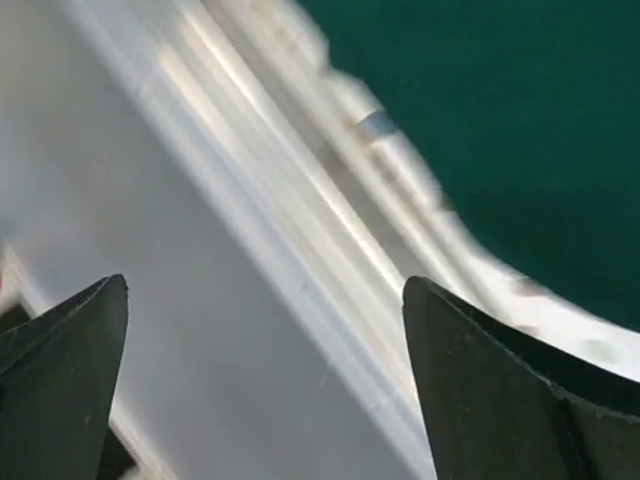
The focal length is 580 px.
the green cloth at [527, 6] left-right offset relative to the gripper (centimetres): right by 9
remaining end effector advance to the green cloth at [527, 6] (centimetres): 9
